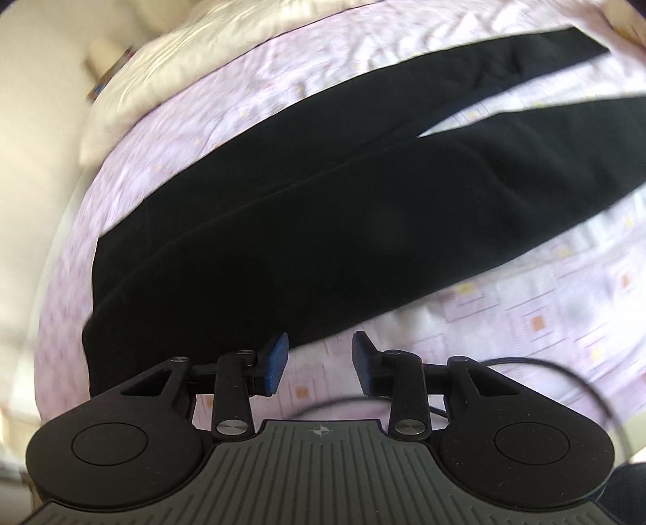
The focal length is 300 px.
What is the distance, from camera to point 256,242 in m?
0.231

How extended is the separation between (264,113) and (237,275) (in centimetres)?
24.7

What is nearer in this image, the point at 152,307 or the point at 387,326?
the point at 387,326

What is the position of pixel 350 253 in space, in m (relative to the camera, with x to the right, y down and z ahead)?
(0.020, -0.009, 0.208)

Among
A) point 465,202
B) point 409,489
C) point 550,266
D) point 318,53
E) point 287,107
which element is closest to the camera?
point 409,489

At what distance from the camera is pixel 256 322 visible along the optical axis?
216mm

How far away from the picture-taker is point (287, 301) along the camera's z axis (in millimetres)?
212

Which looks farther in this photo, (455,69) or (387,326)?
(455,69)

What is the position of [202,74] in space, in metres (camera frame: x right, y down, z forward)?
(-0.290, -0.463, 0.568)

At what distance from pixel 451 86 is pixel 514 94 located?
70 millimetres

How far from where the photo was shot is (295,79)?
37.1 cm

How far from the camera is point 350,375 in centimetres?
18.7

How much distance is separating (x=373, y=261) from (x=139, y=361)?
0.246 meters

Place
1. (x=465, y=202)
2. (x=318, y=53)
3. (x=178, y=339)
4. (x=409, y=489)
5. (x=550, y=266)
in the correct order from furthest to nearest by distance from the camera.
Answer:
(x=318, y=53) → (x=178, y=339) → (x=465, y=202) → (x=550, y=266) → (x=409, y=489)

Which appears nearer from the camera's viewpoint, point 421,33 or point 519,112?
point 519,112

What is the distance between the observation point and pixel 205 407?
0.205m

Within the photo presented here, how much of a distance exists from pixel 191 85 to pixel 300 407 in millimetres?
748

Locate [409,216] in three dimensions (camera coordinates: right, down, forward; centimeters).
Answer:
(6.1, -3.5, 20.2)

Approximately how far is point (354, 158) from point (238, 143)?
0.166 m

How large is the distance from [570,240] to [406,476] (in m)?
0.208

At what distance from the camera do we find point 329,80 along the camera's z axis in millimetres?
336

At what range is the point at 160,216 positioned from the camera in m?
0.337

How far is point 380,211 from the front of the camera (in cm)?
21.0
